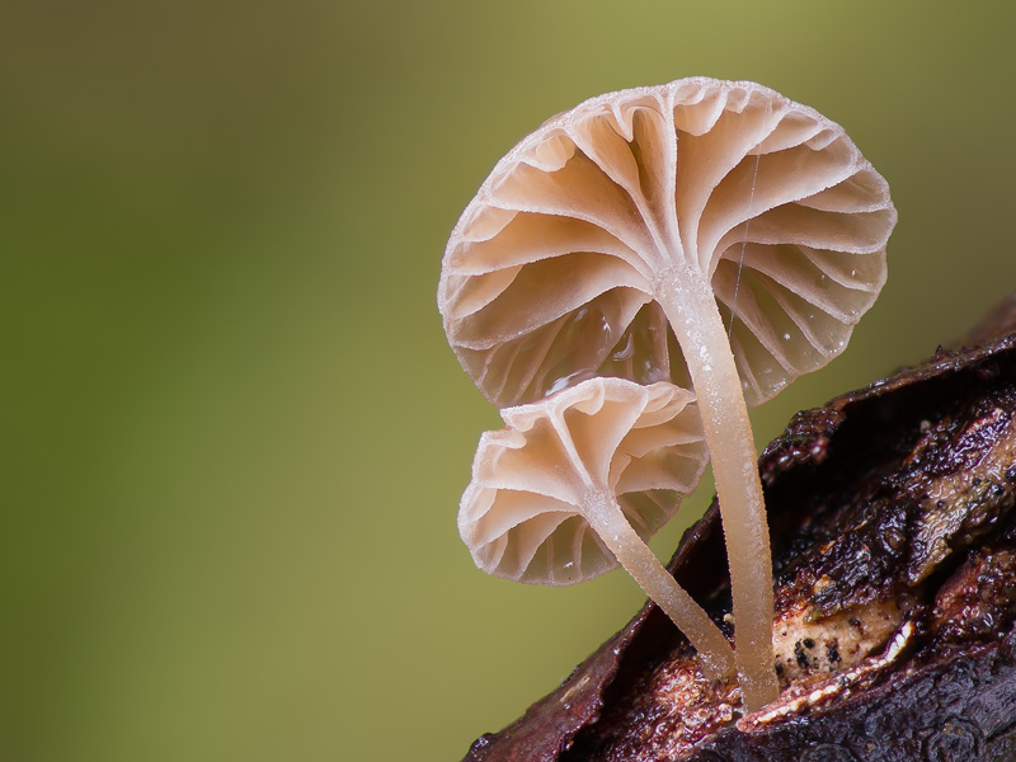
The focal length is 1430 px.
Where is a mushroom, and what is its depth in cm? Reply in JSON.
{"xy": [672, 276], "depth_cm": 3.2}
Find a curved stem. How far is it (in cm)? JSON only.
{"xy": [730, 476], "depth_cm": 3.0}
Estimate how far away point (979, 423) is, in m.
0.031
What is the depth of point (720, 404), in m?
0.030
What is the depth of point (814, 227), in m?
0.034
